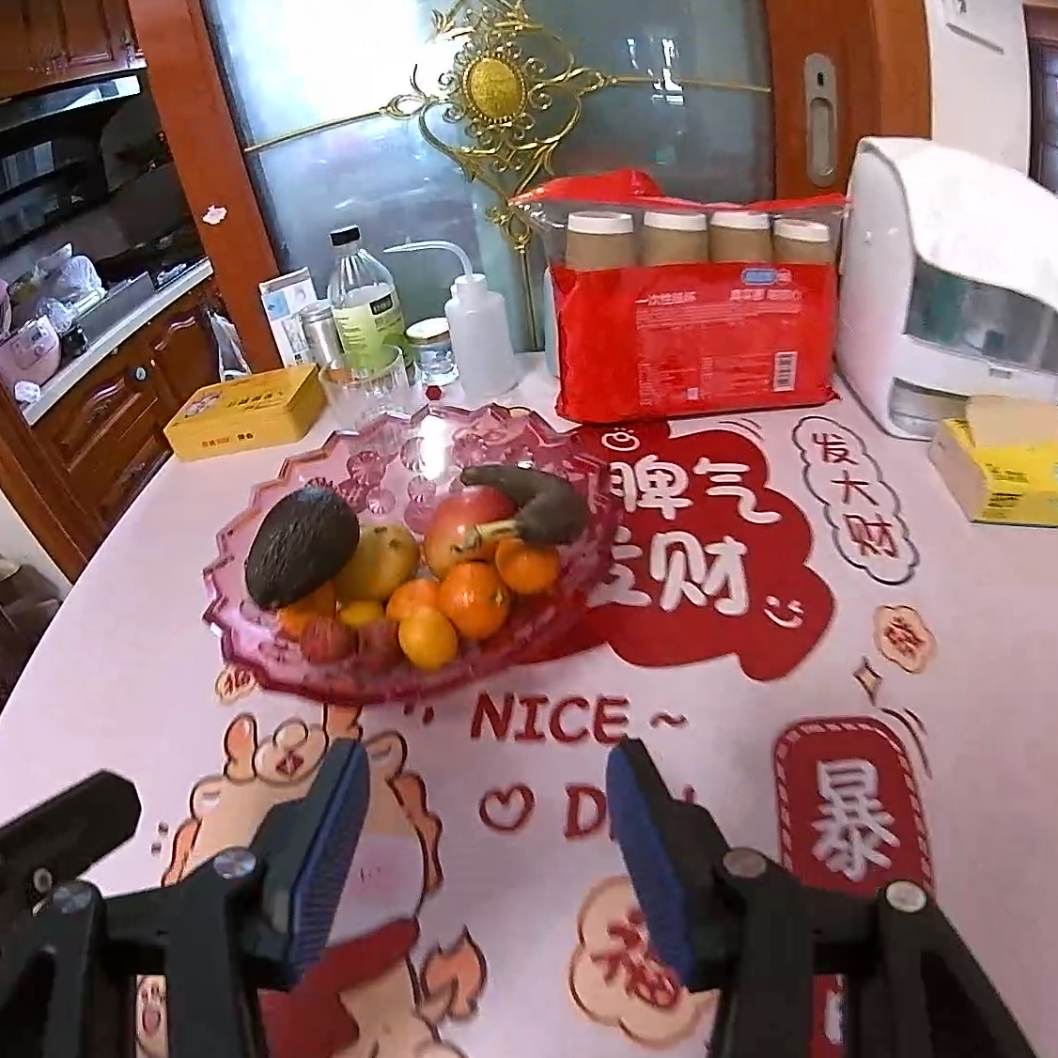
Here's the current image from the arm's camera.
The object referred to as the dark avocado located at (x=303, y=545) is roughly 7.8 cm long.
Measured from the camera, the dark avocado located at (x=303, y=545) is 30.7 cm away.
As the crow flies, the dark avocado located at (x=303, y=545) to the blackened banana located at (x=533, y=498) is 13.3 cm.
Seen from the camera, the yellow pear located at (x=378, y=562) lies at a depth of 36.1 cm.
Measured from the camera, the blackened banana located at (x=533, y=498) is 32.6 cm away.
